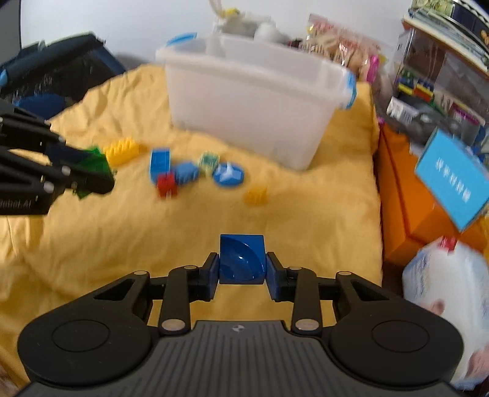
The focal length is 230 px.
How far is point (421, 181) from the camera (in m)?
0.207
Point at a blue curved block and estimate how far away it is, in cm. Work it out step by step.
Position in the image: (241, 260)
Edge pixels: (242, 234), (242, 284)
Span in pixels = 284 - 234 = 50 px
Actual span ~ 3.1 cm
Distance = focal length * actual span / span in pixels = 230 * 3.1 / 50 = 14.3 cm
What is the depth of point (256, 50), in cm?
33.8
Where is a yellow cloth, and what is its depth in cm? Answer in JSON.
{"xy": [306, 220], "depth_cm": 24.7}
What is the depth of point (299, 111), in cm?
24.4
